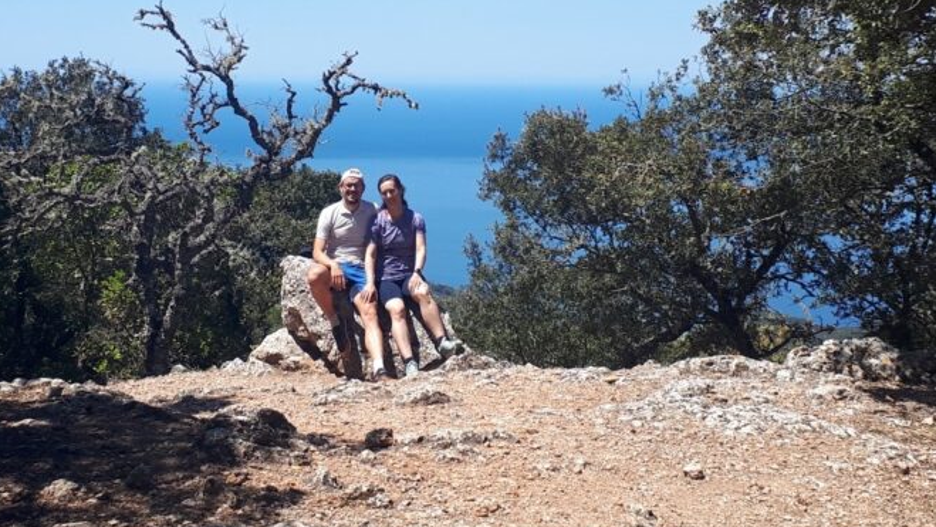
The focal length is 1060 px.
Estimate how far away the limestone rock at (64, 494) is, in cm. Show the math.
Edges: (37, 496), (86, 490)
Real span ≈ 25.7 cm
Span in the image = √((86 - 37)² + (496 - 490)²) = 49 px
Distance from the camera = focal length × real span / span in the image = 1060 × 25.7 / 49 = 556.0 cm
